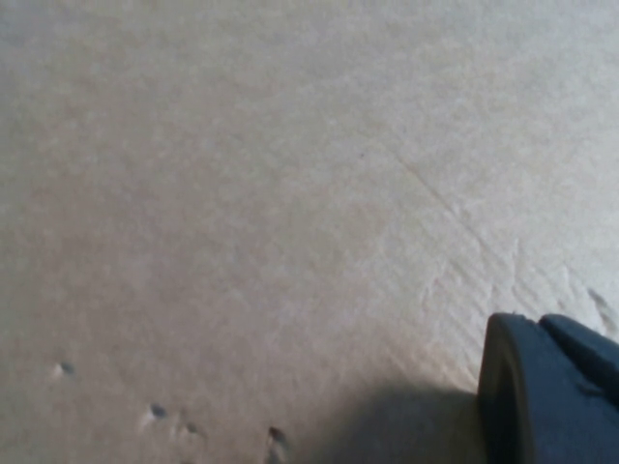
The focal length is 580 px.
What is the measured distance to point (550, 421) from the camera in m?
0.08

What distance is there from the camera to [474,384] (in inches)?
4.56

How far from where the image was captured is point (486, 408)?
4.43 inches

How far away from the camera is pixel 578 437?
76 mm

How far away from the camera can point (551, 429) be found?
0.08 meters

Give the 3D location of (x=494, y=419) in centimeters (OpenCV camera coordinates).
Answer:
(3.5, 3.3, 10.8)

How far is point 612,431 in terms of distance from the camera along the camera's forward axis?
0.08m

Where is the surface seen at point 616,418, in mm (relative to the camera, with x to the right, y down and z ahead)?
(44, 25, 84)

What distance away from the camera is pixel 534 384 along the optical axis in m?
0.09

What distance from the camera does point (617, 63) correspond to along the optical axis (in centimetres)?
19.3

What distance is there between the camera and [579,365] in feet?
0.31

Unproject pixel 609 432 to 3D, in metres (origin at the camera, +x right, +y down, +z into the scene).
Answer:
(0.040, 0.025, 0.077)

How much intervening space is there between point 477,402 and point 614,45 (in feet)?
0.49
